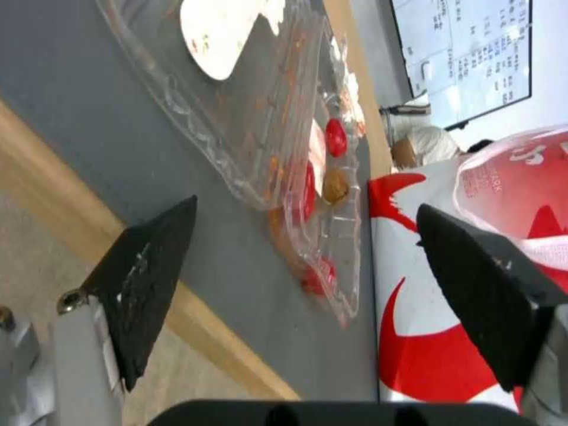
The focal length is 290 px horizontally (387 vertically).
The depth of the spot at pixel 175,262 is 107 millimeters.
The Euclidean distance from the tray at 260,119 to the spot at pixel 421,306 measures 243 millimeters.
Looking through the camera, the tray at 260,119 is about 192 millimeters away.
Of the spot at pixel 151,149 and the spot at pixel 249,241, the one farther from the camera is the spot at pixel 249,241.
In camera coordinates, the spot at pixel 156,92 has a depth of 122 millimeters.
